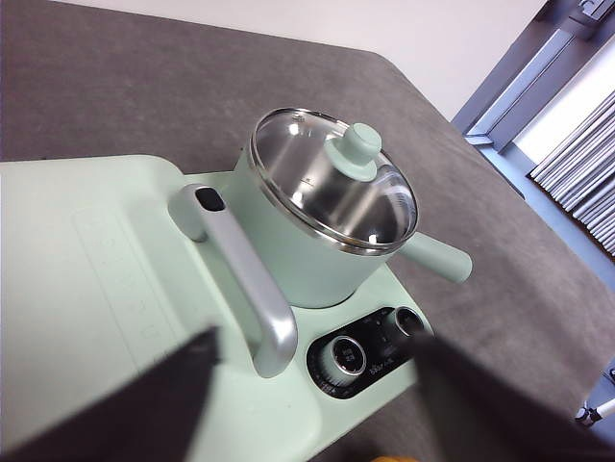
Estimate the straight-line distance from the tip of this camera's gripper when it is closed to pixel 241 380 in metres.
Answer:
0.16

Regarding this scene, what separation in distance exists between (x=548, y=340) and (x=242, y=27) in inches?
28.20

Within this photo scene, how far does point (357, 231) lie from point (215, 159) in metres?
0.27

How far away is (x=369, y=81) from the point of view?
3.054 ft

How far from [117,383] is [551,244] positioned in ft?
2.68

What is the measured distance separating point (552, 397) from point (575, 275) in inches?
13.04

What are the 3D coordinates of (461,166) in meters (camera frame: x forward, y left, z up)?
(0.871, -0.293, 0.128)

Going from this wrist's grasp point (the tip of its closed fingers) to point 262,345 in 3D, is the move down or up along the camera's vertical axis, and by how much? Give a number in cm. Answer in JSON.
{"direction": "down", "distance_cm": 4.0}

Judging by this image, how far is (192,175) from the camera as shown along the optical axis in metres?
0.41

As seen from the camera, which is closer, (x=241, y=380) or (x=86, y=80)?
(x=241, y=380)

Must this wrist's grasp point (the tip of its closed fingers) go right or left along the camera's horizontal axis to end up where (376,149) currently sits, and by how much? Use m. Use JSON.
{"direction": "right", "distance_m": 0.046}

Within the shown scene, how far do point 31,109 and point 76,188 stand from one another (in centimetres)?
21.2

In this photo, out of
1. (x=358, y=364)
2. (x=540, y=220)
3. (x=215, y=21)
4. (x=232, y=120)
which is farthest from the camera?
(x=540, y=220)

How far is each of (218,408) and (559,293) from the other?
2.163ft

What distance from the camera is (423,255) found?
0.41m

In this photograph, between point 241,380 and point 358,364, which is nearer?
point 241,380

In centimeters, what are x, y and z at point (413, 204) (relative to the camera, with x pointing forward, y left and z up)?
(37.6, -8.5, 2.3)

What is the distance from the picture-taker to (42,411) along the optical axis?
21.0 centimetres

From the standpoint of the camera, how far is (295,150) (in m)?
0.35

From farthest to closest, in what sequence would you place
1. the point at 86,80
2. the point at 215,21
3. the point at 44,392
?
the point at 215,21
the point at 86,80
the point at 44,392

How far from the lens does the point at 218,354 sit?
0.891 ft

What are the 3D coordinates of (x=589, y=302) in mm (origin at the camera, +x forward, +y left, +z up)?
(751, -470, -122)

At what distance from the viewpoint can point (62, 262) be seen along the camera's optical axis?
26.2cm

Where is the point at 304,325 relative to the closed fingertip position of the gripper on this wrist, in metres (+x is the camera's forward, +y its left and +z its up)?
(0.234, 0.010, -0.048)

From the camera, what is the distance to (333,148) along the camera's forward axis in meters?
0.34

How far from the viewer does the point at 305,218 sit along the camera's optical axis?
30.6 centimetres

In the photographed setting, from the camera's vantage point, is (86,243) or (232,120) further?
(232,120)
